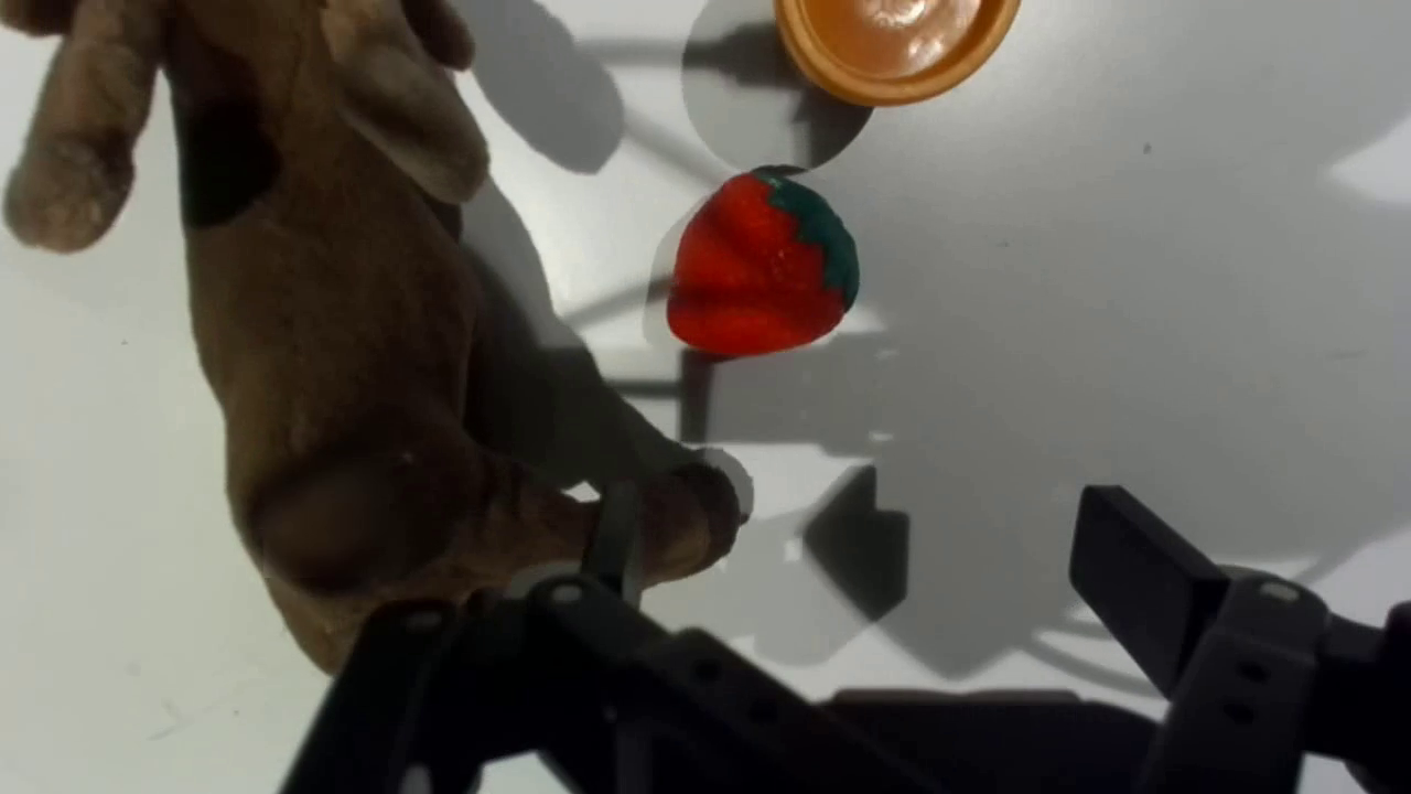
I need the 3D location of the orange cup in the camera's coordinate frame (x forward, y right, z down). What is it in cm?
(17.1, 3.7, -7.4)
